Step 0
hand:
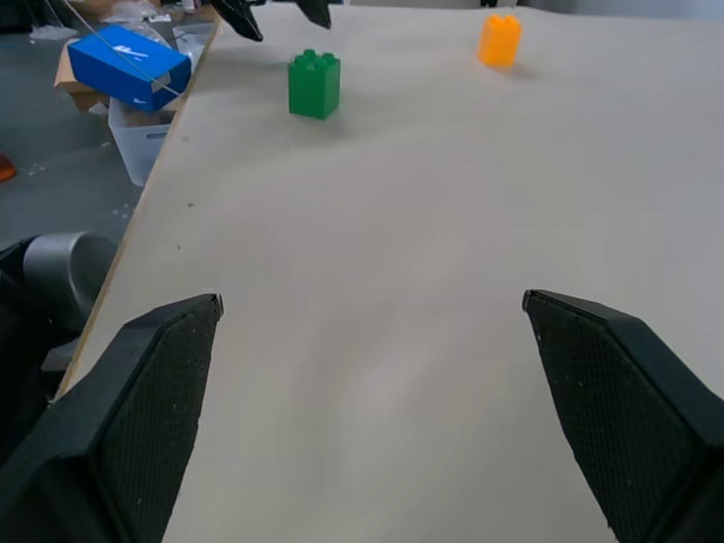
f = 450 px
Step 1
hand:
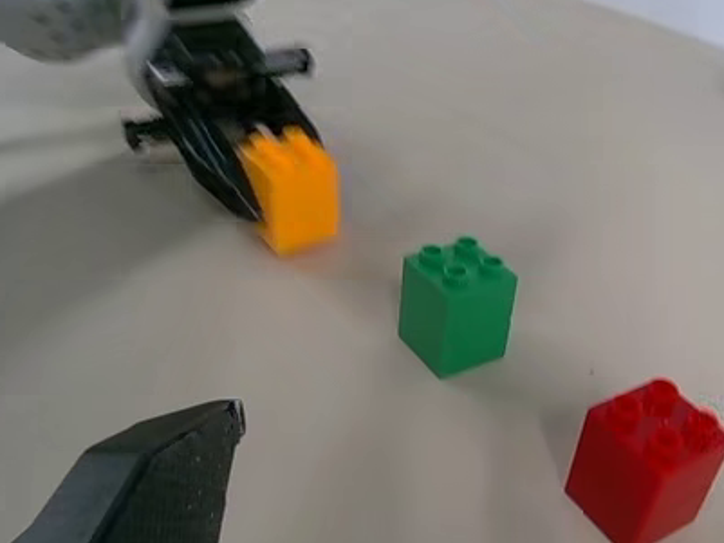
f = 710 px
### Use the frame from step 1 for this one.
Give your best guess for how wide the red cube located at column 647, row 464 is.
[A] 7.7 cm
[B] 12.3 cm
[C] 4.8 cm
[C]

